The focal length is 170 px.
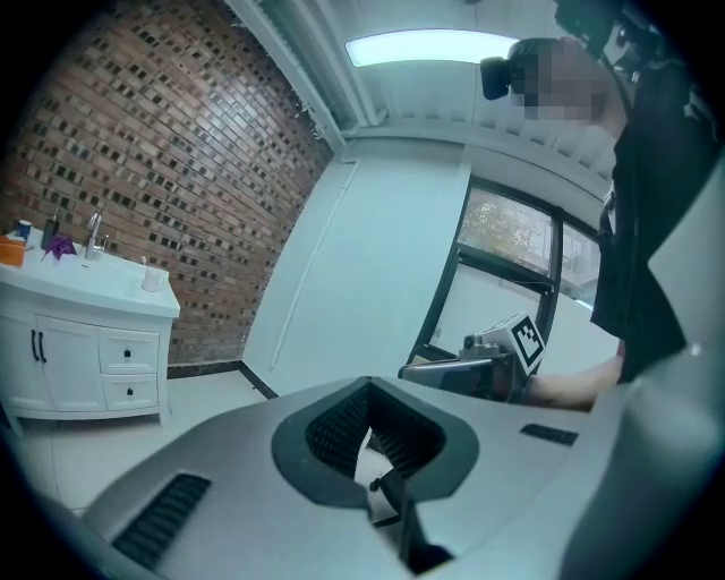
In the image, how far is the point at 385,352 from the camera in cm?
106.7

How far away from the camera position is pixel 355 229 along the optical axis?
51.61 inches

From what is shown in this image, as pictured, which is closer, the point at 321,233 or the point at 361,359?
the point at 361,359

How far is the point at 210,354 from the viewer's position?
1.115m

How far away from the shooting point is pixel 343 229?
1343mm

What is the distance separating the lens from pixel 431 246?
1.099 meters

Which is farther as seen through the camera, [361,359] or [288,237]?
[288,237]

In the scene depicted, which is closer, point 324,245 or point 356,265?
point 356,265

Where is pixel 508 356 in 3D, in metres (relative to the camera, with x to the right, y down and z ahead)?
(0.174, 0.078, 0.167)

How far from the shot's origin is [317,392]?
8.3 centimetres

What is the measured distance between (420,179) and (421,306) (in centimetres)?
103.7

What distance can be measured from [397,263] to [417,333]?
1.598 ft

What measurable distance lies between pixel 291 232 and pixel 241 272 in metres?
0.597

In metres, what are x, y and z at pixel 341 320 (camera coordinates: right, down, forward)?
(-0.173, 0.196, 1.202)

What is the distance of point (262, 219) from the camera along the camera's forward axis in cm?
121.8

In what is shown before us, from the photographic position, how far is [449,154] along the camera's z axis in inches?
46.70

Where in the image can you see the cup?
(152, 279)

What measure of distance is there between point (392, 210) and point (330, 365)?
1257 mm
